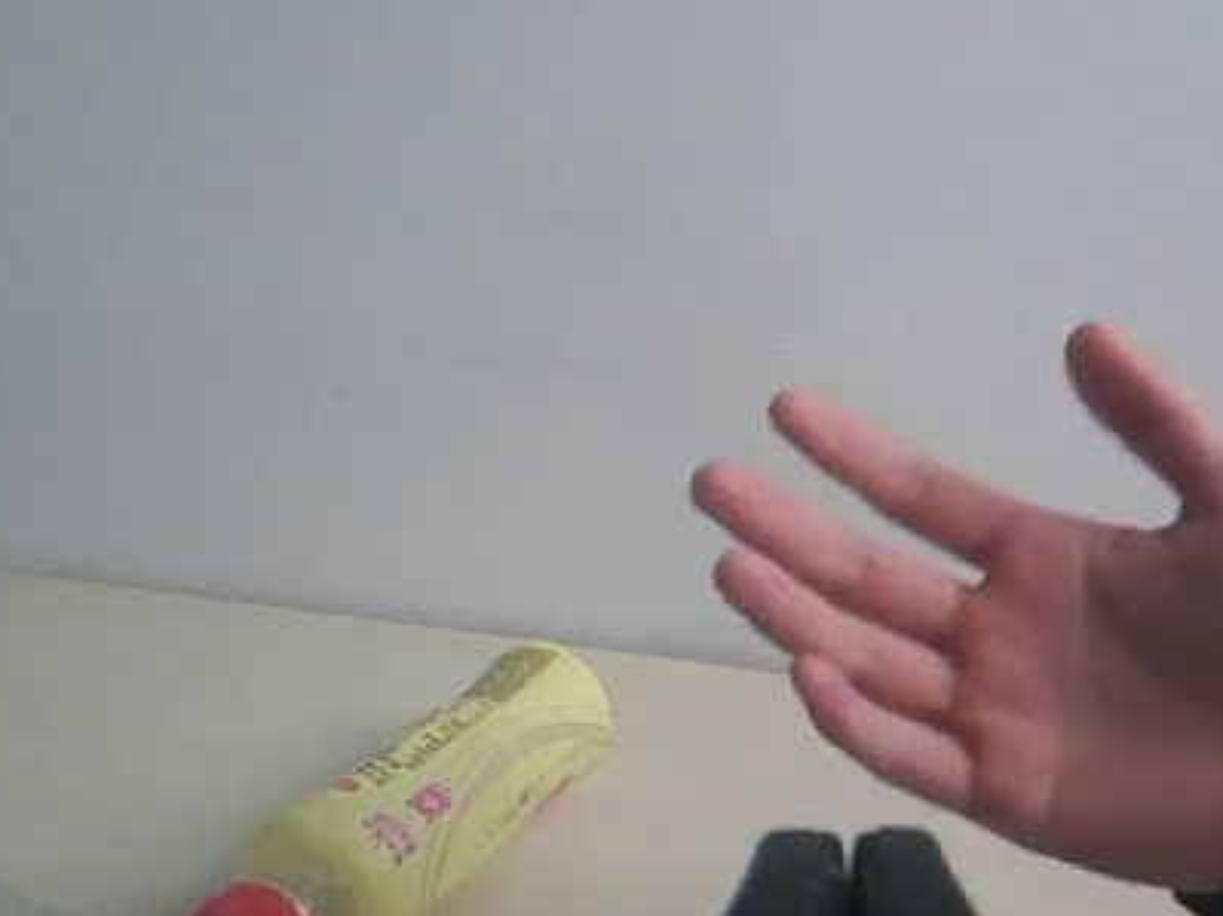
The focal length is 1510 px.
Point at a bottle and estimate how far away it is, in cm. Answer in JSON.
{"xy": [347, 868], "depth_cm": 51.5}
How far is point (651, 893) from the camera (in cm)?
58.6
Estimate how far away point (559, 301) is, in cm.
72.3
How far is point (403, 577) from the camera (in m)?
0.804
